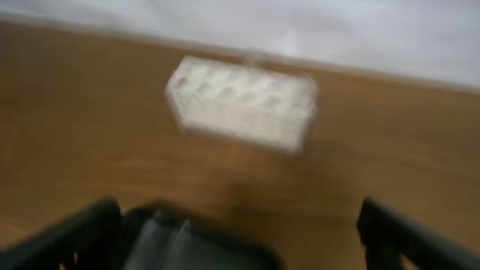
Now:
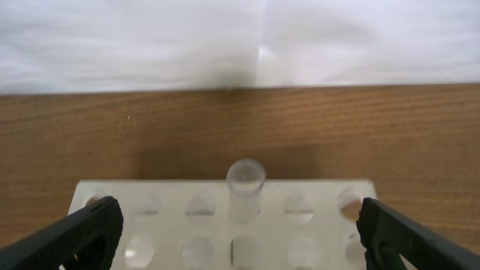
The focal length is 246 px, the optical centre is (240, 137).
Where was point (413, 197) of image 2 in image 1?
[355, 135]
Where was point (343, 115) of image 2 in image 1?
[328, 84]
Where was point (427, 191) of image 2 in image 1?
[366, 134]
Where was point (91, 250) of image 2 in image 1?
on the gripper
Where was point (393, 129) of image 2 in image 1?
[359, 98]
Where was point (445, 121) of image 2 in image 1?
[399, 101]
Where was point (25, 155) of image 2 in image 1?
[138, 70]
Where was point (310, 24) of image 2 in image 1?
[313, 20]
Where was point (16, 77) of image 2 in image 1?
[143, 29]
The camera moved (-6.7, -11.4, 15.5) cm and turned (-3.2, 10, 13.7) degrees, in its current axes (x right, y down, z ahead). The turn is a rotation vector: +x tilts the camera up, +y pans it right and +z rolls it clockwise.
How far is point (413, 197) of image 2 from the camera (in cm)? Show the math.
Same point in image 1: (355, 135)
Lens distortion: small
Corrected for the turn = (355, 135) rotated by (3.2, -10, -13.7) degrees = (302, 101)
Parallax in x = 302 - 413 = -111 px
Pixels from centre = 302 - 240 = 62 px
Depth = (focal length × move right - pixels from centre × move ahead) / parallax = (246 × (-6.7) - 62 × 15.5) / (-111) = (-1648.2 - 961) / (-111) = -2609.2 / (-111) = 23.5 cm
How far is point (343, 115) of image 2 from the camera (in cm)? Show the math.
Same point in image 1: (328, 84)
Lens distortion: small
Corrected for the turn = (328, 84) rotated by (3.2, -10, -13.7) degrees = (267, 58)
Parallax in x = 267 - 343 = -76 px
Pixels from centre = 267 - 240 = 27 px
Depth = (focal length × move right - pixels from centre × move ahead) / parallax = (246 × (-6.7) - 27 × 15.5) / (-76) = (-1648.2 - 418.5) / (-76) = -2066.7 / (-76) = 27.2 cm
